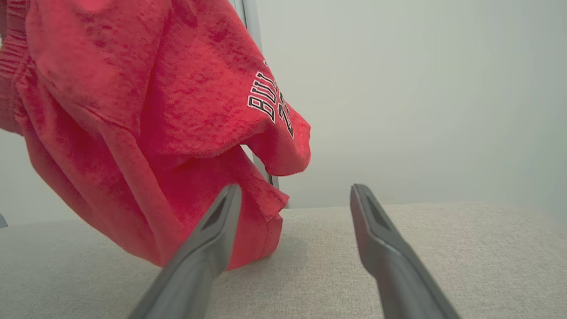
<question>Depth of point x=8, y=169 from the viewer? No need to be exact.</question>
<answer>91 centimeters</answer>
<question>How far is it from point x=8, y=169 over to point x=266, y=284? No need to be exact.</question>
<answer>110 centimeters</answer>
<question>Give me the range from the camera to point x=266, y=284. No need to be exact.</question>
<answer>29 centimeters</answer>
